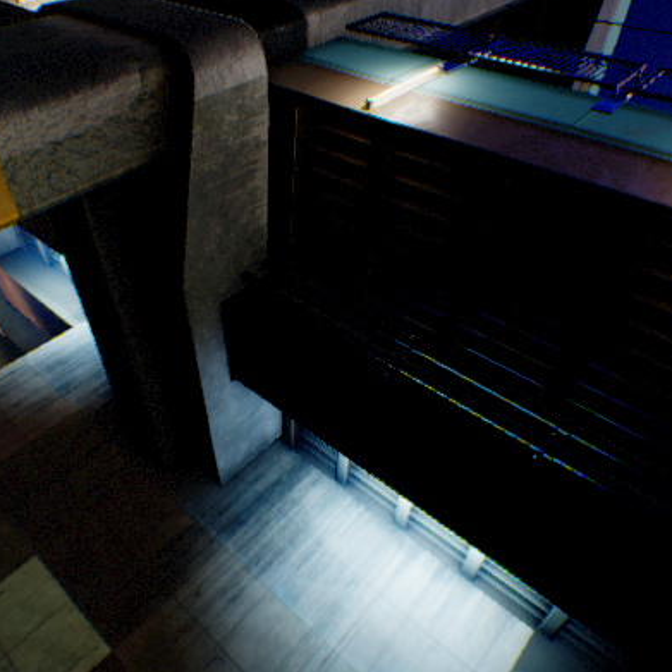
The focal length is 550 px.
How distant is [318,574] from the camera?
11866 millimetres

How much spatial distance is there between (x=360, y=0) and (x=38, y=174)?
6943mm

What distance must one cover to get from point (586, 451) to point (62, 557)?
10.9 meters

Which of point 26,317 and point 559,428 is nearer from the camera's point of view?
point 559,428

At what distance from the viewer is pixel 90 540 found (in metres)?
12.1

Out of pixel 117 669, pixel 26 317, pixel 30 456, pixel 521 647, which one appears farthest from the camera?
pixel 26 317

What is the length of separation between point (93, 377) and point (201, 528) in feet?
20.4

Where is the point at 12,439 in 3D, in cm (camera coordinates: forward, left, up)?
(1402, 876, -280)

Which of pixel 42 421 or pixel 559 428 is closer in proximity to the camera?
pixel 559 428

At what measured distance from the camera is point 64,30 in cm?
826

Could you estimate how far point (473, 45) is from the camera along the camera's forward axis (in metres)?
9.71

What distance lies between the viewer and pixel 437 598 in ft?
38.3

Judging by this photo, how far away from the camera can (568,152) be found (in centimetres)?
716

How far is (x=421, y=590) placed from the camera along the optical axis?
11.8 metres

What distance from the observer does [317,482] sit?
13.6m

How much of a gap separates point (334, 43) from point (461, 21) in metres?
4.99

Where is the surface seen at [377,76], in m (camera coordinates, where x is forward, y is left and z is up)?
(9.01, -0.61, 4.10)

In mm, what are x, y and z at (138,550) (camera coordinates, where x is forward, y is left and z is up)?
(11981, 4523, -4912)

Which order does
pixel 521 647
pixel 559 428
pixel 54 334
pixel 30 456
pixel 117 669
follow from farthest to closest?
pixel 54 334 → pixel 30 456 → pixel 521 647 → pixel 117 669 → pixel 559 428

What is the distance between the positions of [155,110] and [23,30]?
268 centimetres

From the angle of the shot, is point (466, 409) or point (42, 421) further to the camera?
point (42, 421)

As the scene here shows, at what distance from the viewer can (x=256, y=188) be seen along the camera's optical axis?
9545 millimetres

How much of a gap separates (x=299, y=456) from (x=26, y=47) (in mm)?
10332
